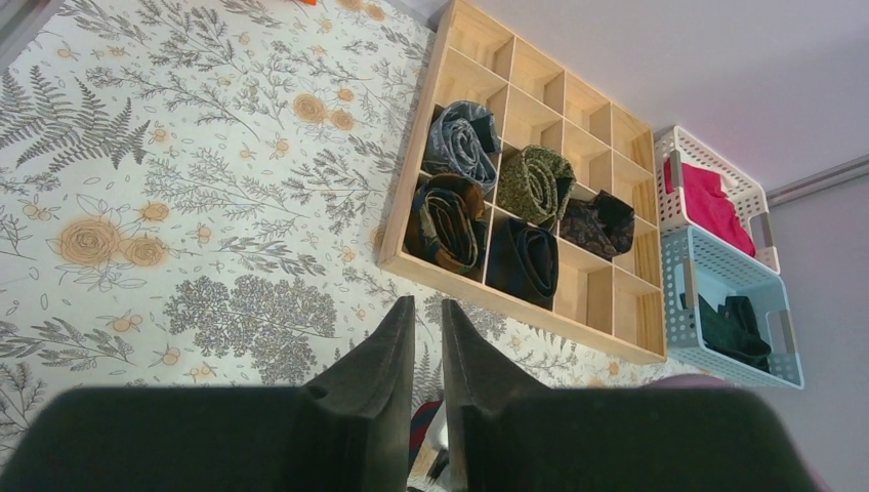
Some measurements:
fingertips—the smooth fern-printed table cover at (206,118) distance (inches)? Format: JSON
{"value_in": 16.5}
